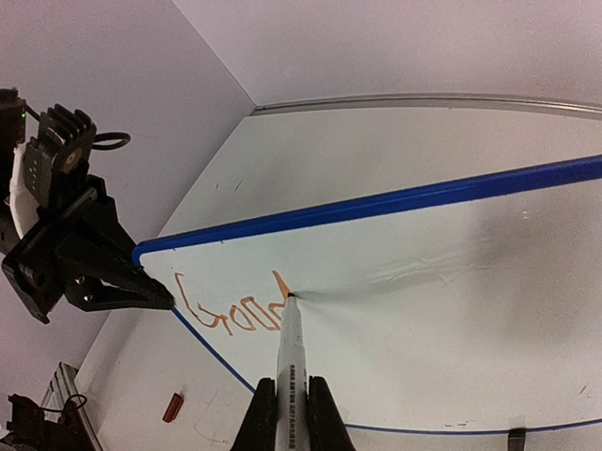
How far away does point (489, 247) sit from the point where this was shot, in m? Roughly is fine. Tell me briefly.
In camera coordinates, point (489, 247) has a depth of 0.09 m.
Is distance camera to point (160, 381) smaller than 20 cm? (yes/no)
no
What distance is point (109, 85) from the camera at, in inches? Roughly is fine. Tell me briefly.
Point (109, 85) has a depth from the camera of 20 in.
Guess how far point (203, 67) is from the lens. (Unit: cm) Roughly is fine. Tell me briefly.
The distance from the camera to point (203, 67) is 65 cm.
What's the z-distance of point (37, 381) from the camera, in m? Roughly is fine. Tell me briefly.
The z-distance from the camera to point (37, 381) is 0.49 m.
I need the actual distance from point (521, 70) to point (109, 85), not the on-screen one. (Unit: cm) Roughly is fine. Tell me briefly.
The vector from point (521, 70) to point (109, 85) has a length of 69 cm.
